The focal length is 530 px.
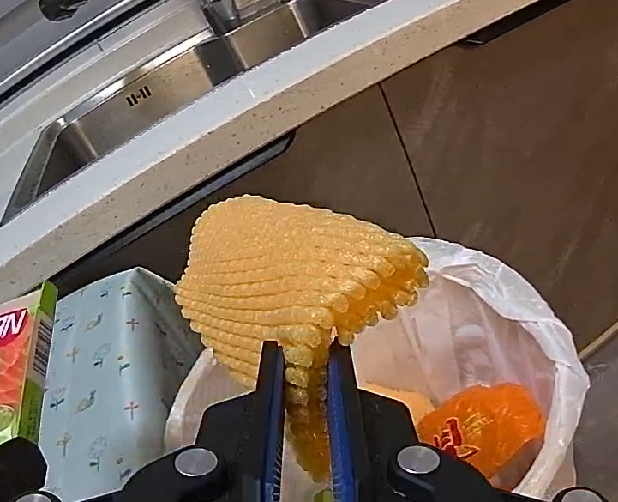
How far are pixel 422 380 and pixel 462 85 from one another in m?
0.32

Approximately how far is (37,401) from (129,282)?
0.996 ft

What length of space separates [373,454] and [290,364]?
0.04 meters

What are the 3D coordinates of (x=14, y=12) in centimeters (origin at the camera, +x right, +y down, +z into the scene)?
(-58.2, -46.3, 85.4)

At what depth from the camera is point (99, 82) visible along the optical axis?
931 millimetres

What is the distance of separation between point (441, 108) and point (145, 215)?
33.4 centimetres

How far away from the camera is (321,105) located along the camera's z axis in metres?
0.50

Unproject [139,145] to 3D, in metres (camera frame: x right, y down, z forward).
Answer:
(-0.177, -0.109, 0.529)

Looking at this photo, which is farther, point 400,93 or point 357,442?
point 400,93

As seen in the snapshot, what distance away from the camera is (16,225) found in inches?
20.93

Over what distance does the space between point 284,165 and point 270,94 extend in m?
0.08

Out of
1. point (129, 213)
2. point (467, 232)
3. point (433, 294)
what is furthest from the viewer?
point (467, 232)

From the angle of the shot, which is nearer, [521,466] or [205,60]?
[521,466]

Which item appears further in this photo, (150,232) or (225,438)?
(150,232)

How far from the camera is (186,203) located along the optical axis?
501 mm

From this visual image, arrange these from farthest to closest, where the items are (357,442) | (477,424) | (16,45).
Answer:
1. (16,45)
2. (477,424)
3. (357,442)

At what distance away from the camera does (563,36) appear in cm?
56.6

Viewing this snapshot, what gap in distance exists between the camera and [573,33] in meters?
0.57

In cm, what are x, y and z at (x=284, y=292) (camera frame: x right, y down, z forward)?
(-0.6, 1.0, 13.3)

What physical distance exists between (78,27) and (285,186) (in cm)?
68.5

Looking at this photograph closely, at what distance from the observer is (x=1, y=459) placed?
0.14m

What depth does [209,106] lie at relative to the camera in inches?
20.63

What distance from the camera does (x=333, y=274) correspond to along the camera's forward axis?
0.412ft
